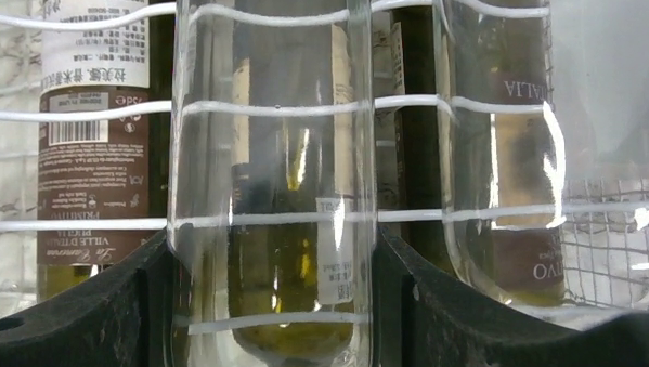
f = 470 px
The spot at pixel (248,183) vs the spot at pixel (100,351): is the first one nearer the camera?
no
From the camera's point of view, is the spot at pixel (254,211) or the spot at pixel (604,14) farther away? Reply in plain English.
The spot at pixel (604,14) is more distant.
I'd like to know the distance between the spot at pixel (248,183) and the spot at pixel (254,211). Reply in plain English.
Roughly 0.8 cm.
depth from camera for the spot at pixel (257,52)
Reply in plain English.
Approximately 13.5 cm.
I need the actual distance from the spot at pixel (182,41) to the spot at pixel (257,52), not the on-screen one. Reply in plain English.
About 2.5 cm, straight-line.
